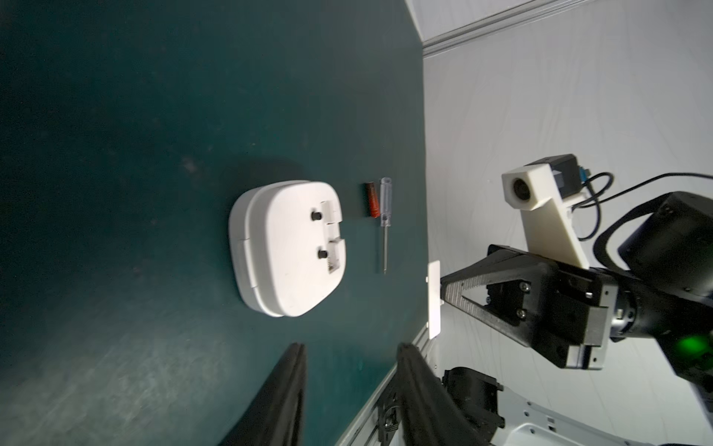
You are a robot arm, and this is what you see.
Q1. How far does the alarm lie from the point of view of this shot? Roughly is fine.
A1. 16 cm

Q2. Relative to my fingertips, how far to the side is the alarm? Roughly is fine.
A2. 4 cm to the left

